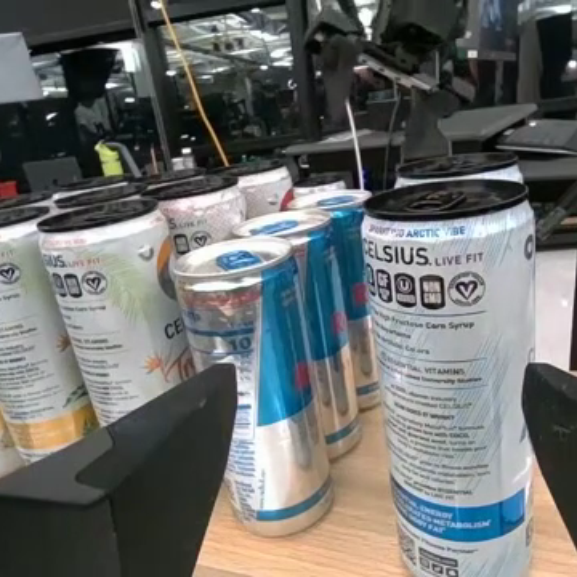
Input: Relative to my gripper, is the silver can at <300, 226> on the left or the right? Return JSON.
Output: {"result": "left"}
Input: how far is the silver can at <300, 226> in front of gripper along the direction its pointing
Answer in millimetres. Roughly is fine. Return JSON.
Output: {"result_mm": 157}
